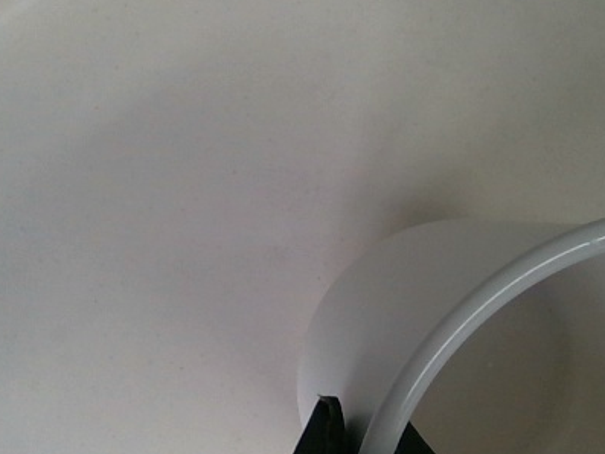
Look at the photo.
camera to the surface at (314, 419) distance pls
Measure in mm.

88 millimetres

which one is more distant the surface at (72, 389) or the surface at (401, 428)

the surface at (72, 389)

distance from camera to the surface at (328, 226)? Measure in mm.

188 millimetres

Measure how far the surface at (72, 389) and the surface at (401, 428) are from each other. Measure in mm.

135 millimetres

Check whether the distance from the camera to the surface at (137, 352) is below 100 millimetres. Yes or no?

no

Guess how far the surface at (137, 413) is from the lens. Measure in mm.

182 millimetres

How much distance lies between the surface at (328, 226) and the surface at (137, 352), point to point? Measure in mm.

70 millimetres

depth of the surface at (198, 83)
Measure in mm.

189 millimetres

